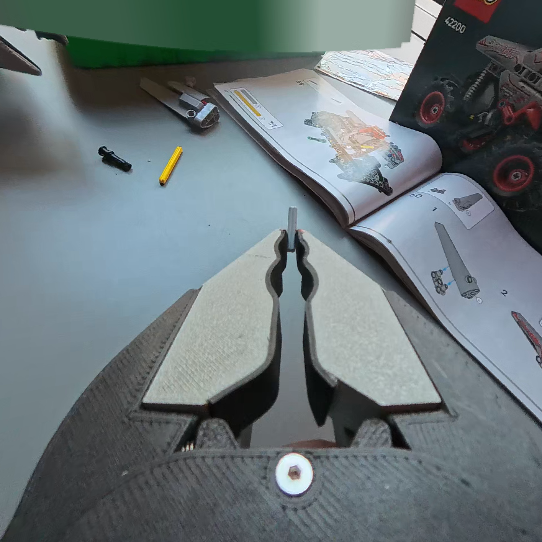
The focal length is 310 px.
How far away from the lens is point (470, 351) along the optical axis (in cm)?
18.3

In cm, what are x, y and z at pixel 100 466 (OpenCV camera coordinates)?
(-2.9, 3.4, 5.8)

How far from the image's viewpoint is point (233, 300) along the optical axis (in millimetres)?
93

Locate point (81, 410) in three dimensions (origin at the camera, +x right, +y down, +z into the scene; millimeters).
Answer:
(-38, 28, 66)

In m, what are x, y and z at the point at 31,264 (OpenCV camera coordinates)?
(-0.134, -0.004, 0.185)

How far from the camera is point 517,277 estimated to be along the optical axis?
21.8cm

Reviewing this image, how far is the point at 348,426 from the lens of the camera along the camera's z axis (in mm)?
73

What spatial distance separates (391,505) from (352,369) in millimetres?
28

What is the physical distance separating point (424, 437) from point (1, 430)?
0.562ft

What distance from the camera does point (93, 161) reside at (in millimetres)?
231

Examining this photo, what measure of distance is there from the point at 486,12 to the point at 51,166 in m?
0.314

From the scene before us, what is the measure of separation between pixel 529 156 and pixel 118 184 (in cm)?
29.5

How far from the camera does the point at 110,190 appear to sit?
0.219 metres

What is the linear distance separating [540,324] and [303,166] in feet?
0.663

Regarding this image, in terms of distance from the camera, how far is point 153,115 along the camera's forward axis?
0.872 ft

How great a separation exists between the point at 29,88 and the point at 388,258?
0.316 metres

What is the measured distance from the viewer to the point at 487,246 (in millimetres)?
226

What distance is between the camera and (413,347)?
0.075m
